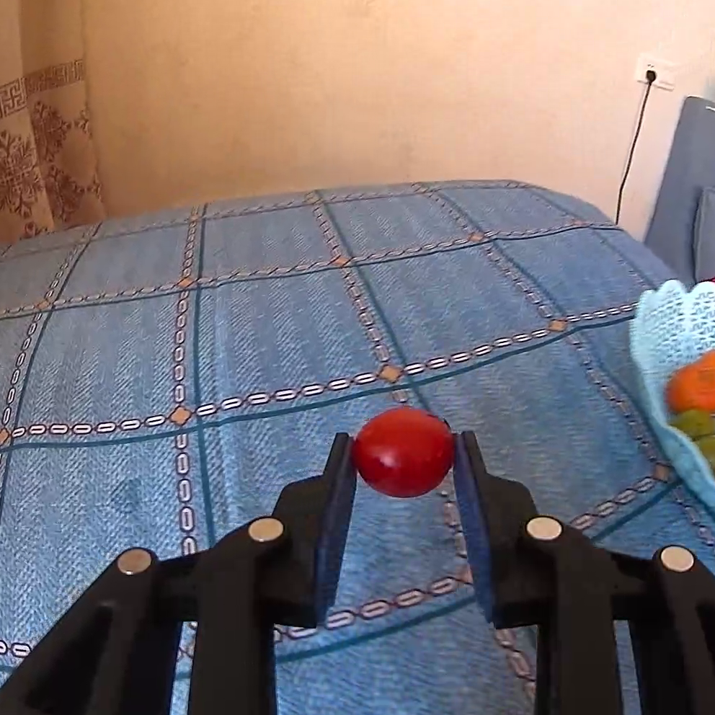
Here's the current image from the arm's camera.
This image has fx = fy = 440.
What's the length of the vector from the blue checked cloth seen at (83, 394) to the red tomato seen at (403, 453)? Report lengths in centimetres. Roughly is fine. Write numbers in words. Twenty-three centimetres.
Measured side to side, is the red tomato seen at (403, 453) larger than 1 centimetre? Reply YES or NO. YES.
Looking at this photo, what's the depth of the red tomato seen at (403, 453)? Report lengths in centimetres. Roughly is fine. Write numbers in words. Eleven centimetres.
